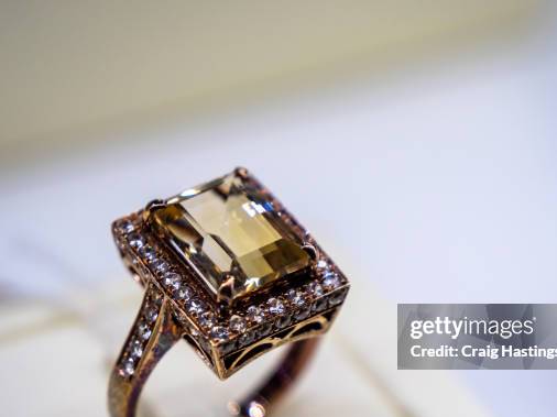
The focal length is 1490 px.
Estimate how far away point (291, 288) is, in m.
0.12
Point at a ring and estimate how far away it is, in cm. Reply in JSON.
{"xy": [220, 294], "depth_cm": 12.1}
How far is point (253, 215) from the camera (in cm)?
12.7
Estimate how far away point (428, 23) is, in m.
0.18
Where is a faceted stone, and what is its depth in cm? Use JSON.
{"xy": [230, 236], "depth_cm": 12.5}
